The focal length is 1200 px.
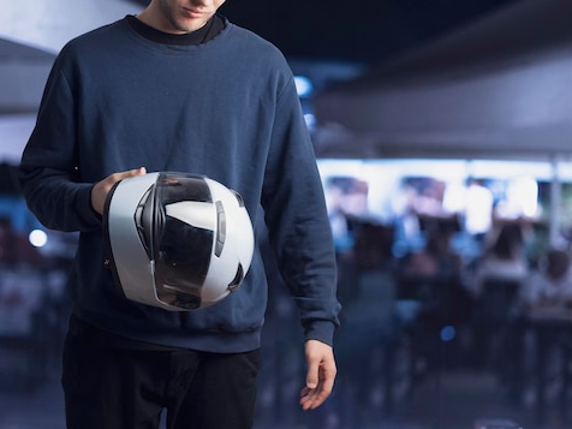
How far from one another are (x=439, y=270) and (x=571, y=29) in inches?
217

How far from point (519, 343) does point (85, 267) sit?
7470 mm

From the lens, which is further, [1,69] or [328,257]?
[1,69]

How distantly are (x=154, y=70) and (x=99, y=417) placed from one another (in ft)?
1.83

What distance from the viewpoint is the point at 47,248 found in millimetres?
11599

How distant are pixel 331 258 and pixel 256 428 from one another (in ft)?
15.1

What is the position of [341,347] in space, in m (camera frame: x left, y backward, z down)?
(-0.34, -7.27, 0.81)

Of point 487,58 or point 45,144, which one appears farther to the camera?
point 487,58

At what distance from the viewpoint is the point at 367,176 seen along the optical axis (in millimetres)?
17579

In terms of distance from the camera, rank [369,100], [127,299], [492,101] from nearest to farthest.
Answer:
[127,299]
[492,101]
[369,100]

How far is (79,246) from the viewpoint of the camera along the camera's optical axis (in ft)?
6.40

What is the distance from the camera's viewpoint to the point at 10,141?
9.41 meters

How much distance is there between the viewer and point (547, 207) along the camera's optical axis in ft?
64.1

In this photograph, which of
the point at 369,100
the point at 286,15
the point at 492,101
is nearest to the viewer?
the point at 492,101

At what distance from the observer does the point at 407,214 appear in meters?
18.1

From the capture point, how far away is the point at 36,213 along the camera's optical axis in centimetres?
196

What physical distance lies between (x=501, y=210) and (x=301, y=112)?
17497 millimetres

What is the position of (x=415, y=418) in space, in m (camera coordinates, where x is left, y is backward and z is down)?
(-0.77, -7.10, 1.21)

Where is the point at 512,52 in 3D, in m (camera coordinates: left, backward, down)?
(-1.15, -6.06, -0.82)

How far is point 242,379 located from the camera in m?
1.94

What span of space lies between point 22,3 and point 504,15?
3.26 m

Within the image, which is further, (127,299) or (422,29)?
(422,29)

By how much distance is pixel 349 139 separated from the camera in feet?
33.3
